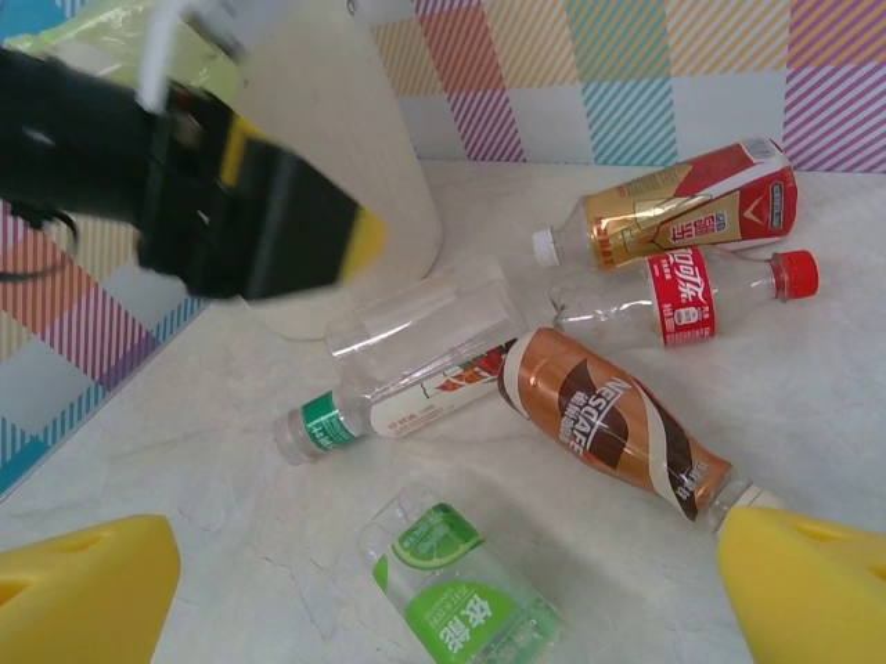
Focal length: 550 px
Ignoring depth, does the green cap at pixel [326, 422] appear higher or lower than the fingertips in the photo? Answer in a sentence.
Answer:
In the photo, the green cap at pixel [326, 422] appears higher than the fingertips.
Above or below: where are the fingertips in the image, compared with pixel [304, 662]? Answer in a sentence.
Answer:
The fingertips appear above pixel [304, 662] in the image.
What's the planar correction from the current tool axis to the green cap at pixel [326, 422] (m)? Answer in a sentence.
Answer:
To center the green cap at pixel [326, 422] on the tool axis, the gripper moves 0.082m to the left and 0.156m down.
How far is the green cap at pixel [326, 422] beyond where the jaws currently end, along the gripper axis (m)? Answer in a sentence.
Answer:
Ignoring sideways offset, the green cap at pixel [326, 422] is ahead of the fingertips along the gripper's axis by 0.253m.
